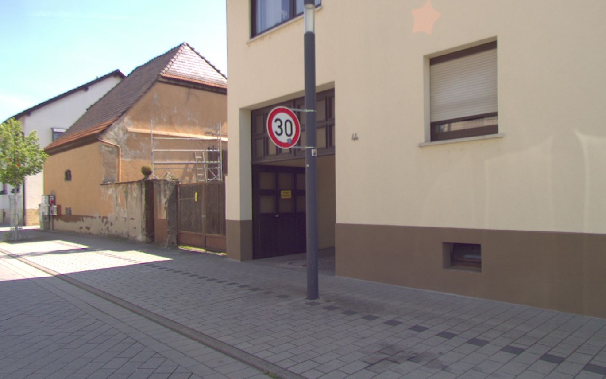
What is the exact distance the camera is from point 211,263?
10.2m

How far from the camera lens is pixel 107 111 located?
2165 cm

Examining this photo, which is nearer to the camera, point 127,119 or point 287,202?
point 287,202

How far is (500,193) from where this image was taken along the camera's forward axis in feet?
19.6

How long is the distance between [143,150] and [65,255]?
8.05 m

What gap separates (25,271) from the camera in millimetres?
9903

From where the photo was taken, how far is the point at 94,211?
19.3m

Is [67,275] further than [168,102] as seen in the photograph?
No

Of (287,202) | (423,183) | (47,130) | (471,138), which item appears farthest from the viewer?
(47,130)

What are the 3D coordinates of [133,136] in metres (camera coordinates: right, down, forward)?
(-7.32, -2.21, 19.51)

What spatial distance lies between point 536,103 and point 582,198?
129cm

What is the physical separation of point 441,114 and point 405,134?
63 cm

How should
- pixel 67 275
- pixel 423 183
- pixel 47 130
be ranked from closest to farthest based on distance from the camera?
pixel 423 183, pixel 67 275, pixel 47 130

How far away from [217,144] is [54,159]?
9795 millimetres

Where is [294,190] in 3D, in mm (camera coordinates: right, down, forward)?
(-232, 39, 11855)

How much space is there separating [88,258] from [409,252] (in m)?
8.68

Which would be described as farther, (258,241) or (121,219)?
(121,219)

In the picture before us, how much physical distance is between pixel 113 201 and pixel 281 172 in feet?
29.3

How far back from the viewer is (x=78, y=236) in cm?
1949

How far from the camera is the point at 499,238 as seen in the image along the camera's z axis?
5.92 m

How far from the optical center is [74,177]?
70.0 ft

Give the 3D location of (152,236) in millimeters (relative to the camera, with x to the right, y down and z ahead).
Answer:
(-5237, 1584, 15654)

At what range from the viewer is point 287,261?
1006 centimetres
